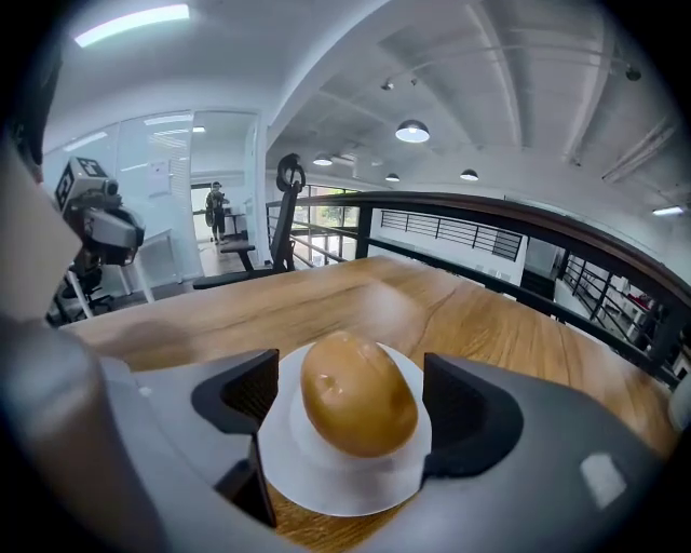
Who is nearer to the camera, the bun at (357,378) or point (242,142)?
The bun at (357,378).
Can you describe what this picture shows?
A gripper with black-padded jaws is around a rounded, golden-brown item on a white plate on a wooden table, in a bright indoor space with black railings and hanging lamps.
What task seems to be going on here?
Picking up or placing a rounded brown item
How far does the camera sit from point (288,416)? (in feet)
0.3 ft.
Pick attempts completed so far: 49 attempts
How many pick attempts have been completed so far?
So far, 49 pick attempts have been completed.
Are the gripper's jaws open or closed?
The gripper's jaws are open.
